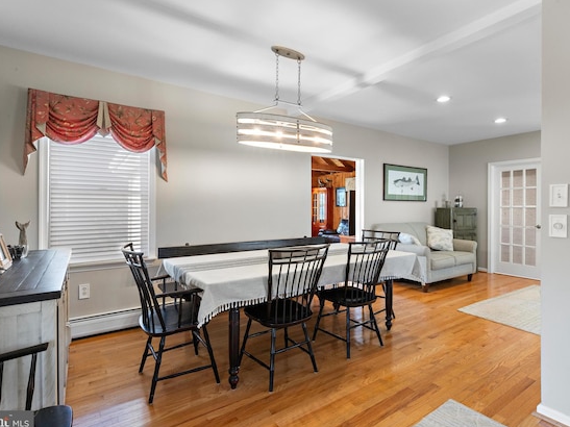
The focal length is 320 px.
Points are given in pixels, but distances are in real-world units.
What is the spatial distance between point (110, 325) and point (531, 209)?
6149 millimetres

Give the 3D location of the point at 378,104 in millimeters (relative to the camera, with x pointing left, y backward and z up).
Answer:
(-1136, -3872, 1316)

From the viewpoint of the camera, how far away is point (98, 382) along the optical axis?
7.34 ft

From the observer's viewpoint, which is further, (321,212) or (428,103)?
(321,212)

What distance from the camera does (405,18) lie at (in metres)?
2.15

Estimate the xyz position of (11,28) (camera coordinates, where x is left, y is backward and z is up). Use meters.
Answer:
(1.97, -2.40, 1.34)

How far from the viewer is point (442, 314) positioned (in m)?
3.53

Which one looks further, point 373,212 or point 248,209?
point 373,212

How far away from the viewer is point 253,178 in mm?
3910

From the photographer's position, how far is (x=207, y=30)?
7.74 feet

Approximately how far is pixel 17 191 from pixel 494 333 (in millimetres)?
4376

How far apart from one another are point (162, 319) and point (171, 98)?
2319 mm

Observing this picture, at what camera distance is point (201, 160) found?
3.56 m

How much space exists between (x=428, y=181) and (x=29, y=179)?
579cm

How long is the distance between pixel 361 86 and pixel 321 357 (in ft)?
8.23

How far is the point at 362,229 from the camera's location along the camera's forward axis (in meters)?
5.02

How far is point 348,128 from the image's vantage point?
4.82 m

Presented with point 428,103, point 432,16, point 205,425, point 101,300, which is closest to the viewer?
point 205,425

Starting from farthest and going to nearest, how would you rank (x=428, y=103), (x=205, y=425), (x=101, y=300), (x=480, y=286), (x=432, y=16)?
(x=480, y=286) > (x=428, y=103) > (x=101, y=300) > (x=432, y=16) > (x=205, y=425)

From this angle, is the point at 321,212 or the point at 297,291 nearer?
the point at 297,291

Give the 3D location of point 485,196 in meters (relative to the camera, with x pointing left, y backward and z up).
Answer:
(-3.57, -5.66, 0.31)

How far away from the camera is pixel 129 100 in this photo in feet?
10.4

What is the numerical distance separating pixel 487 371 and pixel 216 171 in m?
3.06
